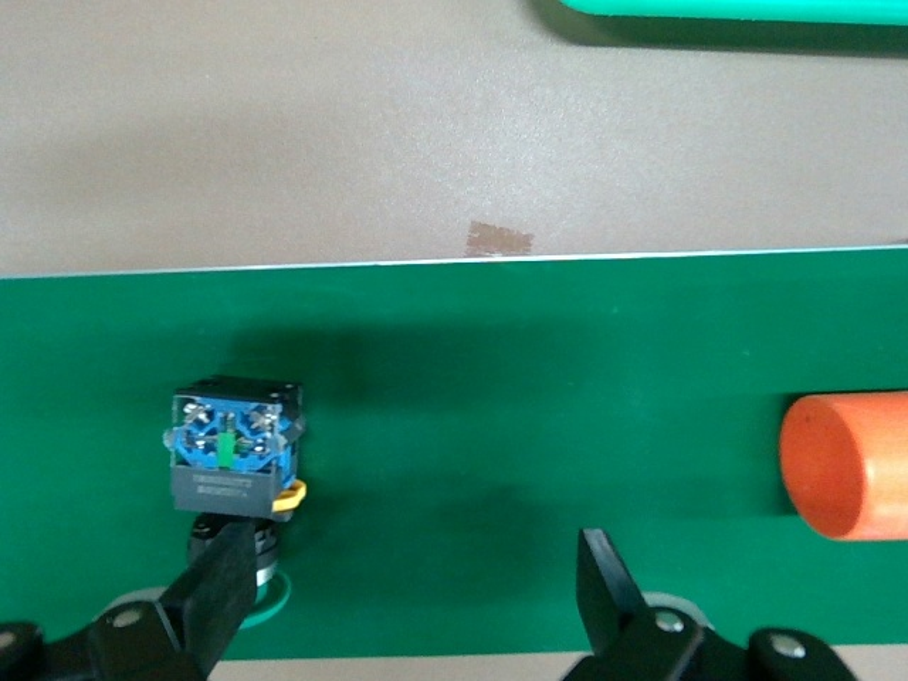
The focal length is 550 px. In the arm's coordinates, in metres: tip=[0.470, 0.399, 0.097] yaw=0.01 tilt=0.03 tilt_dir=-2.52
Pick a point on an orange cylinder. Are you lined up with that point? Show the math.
Orange cylinder: at (843, 443)
Spot straight below the gripper: (428, 498)
Offset right in the picture ~ 0.129 m
Offset up in the picture ~ 0.027 m
Picture right, in the arm's axes = (cos(yaw), sin(yaw)) = (cos(0.01), sin(0.01)) = (1.000, 0.010)
Picture up, in the arm's axes = (-sin(yaw), cos(yaw)) = (-0.010, 1.000)
Move = offset right * picture right + offset up * picture up = 0.129 * (1.000, 0.010) + 0.027 * (-0.010, 1.000) = (0.129, 0.028) m
New position = tip + move = (0.470, 0.399) + (0.129, 0.028) = (0.599, 0.427) m
Distance to move = sqrt(0.129**2 + 0.028**2) = 0.132 m
Lined up (within 0.02 m)? 0.132 >= 0.02, so no
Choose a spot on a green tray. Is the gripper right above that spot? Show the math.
Green tray: at (500, 407)
Spot straight below the gripper: (428, 498)
Offset right in the picture ~ 0.025 m
Offset up in the picture ~ 0.034 m
Picture right, in the arm's axes = (cos(yaw), sin(yaw)) = (cos(0.01), sin(0.01)) = (1.000, 0.010)
Picture up, in the arm's axes = (-sin(yaw), cos(yaw)) = (-0.010, 1.000)
Move = offset right * picture right + offset up * picture up = 0.025 * (1.000, 0.010) + 0.034 * (-0.010, 1.000) = (0.025, 0.034) m
New position = tip + move = (0.470, 0.399) + (0.025, 0.034) = (0.495, 0.433) m
Distance to move = sqrt(0.025**2 + 0.034**2) = 0.042 m
Lined up (within 0.02 m)? 0.042 >= 0.02, so no
